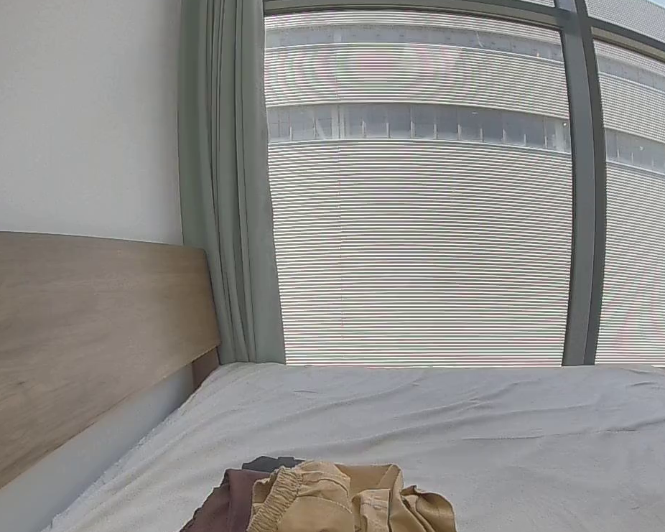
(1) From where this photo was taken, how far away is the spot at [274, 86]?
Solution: 162.1 cm.
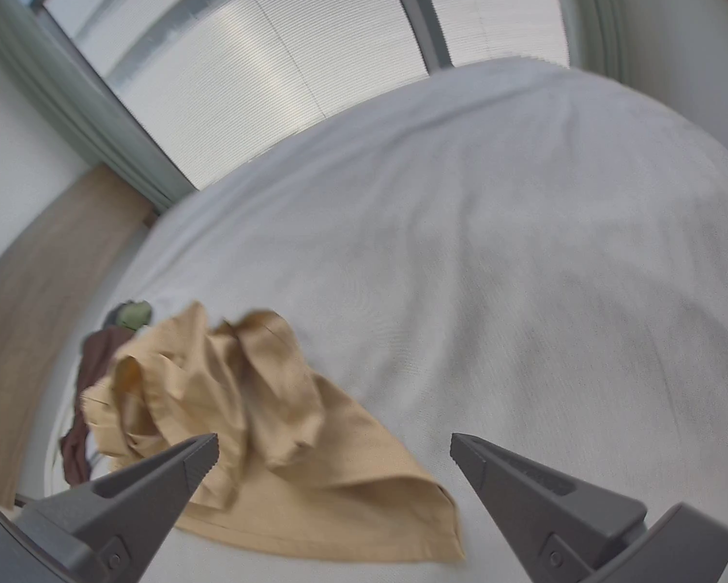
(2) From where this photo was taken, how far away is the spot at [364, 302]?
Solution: 25.5 cm.
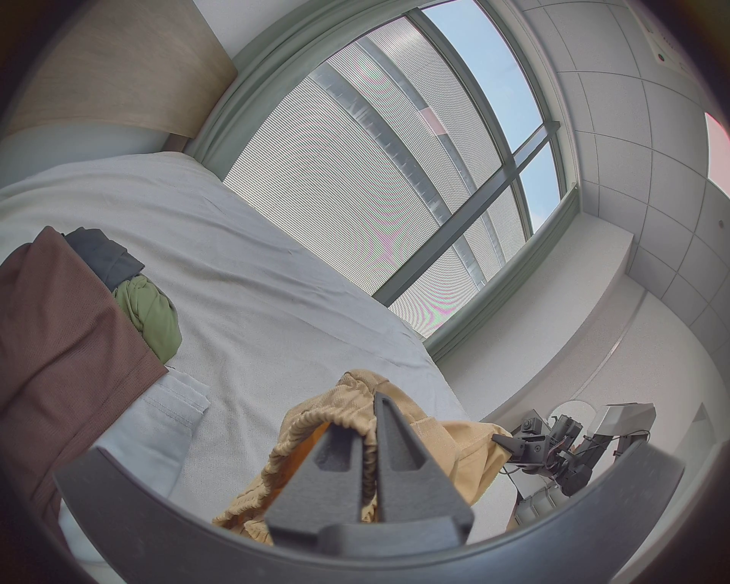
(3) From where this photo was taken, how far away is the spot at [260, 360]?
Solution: 32.5 cm.
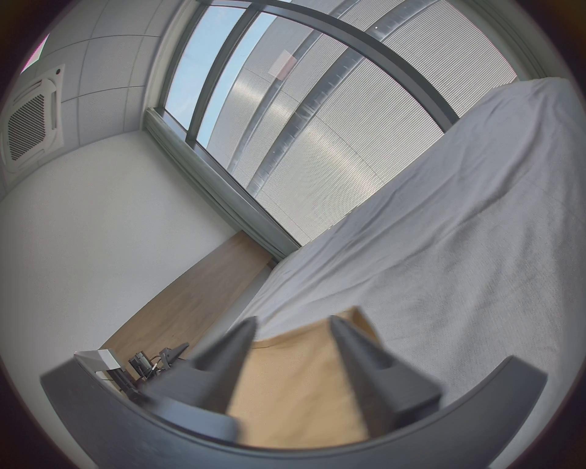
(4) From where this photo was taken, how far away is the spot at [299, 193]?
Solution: 117.3 cm.
